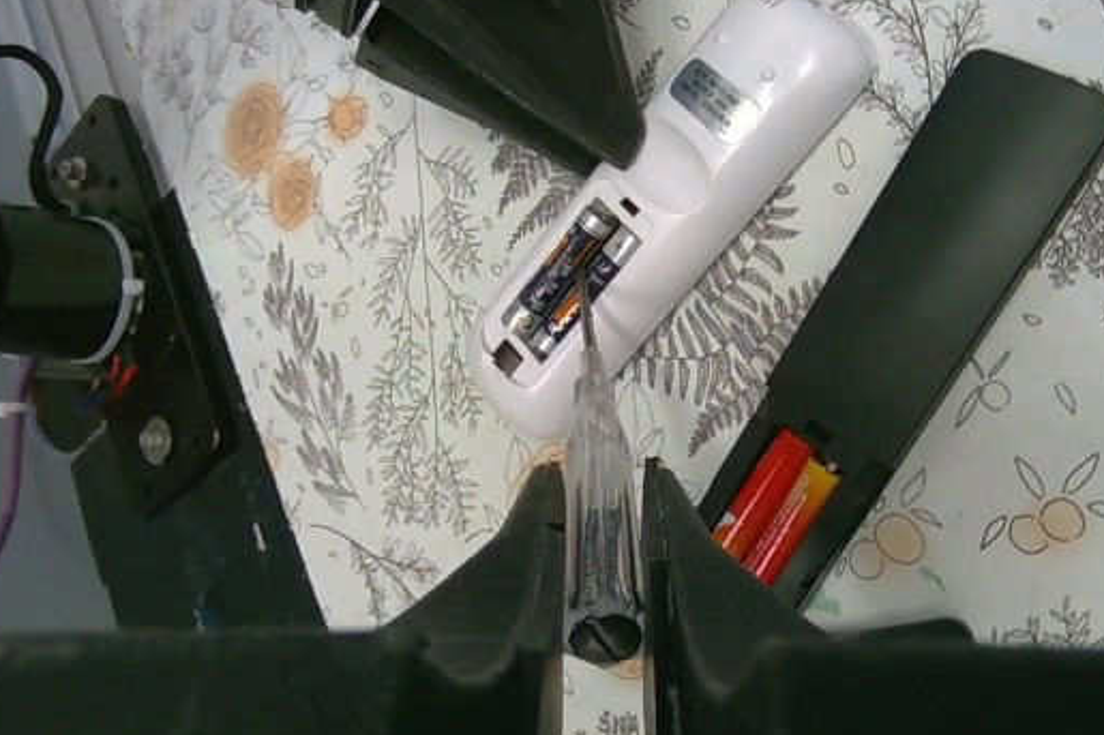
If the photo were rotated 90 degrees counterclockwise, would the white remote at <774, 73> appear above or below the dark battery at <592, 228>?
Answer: above
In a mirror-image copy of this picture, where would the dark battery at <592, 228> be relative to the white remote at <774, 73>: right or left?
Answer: right
